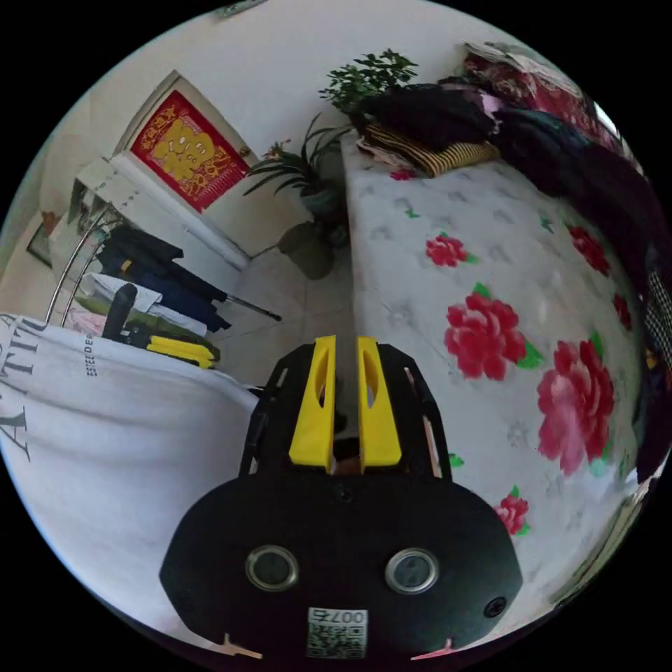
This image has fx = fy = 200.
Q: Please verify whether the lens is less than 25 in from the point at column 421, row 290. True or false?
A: true
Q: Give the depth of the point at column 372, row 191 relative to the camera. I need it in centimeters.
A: 50.0
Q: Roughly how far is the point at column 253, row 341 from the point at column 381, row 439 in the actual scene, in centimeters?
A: 181.7
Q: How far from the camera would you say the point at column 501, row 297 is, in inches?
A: 10.7
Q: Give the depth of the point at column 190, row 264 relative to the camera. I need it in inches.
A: 64.4
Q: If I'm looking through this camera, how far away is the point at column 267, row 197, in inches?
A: 57.9
